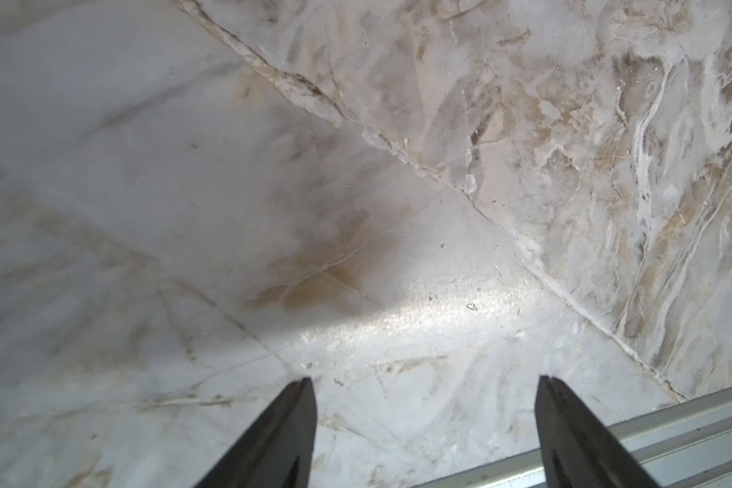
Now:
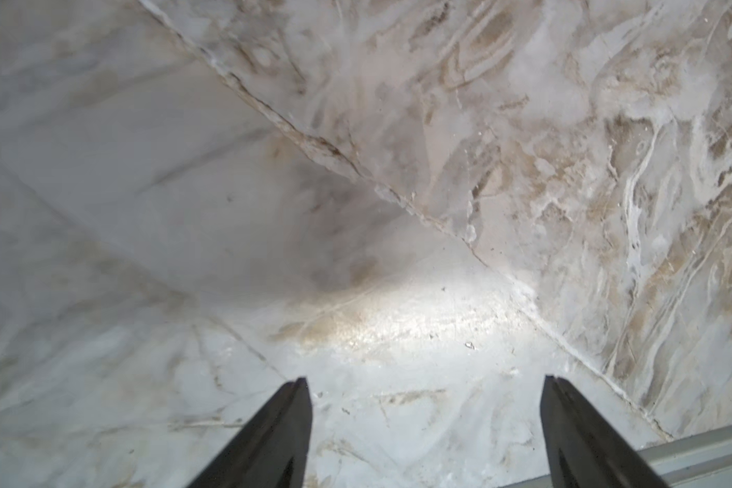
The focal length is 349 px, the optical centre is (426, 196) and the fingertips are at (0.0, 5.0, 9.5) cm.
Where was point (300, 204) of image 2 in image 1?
[277, 151]
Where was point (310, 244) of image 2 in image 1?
[291, 197]
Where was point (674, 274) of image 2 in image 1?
[686, 227]
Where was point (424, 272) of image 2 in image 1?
[420, 228]
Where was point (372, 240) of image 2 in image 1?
[361, 192]
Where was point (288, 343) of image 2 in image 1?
[270, 309]
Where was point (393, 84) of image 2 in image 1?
[380, 14]
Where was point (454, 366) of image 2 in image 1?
[455, 330]
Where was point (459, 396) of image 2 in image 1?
[462, 362]
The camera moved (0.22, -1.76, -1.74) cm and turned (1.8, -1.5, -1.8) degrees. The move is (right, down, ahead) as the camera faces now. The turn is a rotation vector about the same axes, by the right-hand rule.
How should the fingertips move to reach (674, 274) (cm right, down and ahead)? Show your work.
In image 1: (686, 227)
Lens distortion: small, but non-square pixels can throw off triangulation
Depth: about 21.5 cm
Right of the camera: about 15.3 cm
Down from the camera: about 4.5 cm
Offset = (right, down, depth) - fingertips = (15.3, 4.5, 21.5) - (0.0, 5.0, 9.5) = (15.3, -0.5, 12.0) cm
Between the fingers? no
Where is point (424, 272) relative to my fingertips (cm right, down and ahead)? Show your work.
In image 1: (420, 228)
Lens distortion: small, but non-square pixels can throw off triangulation
Depth: about 17.5 cm
Right of the camera: about -0.1 cm
Down from the camera: about 3.6 cm
Offset = (right, down, depth) - fingertips = (-0.1, 3.6, 17.5) - (0.0, 5.0, 9.5) = (-0.1, -1.4, 8.0) cm
Between the fingers? no
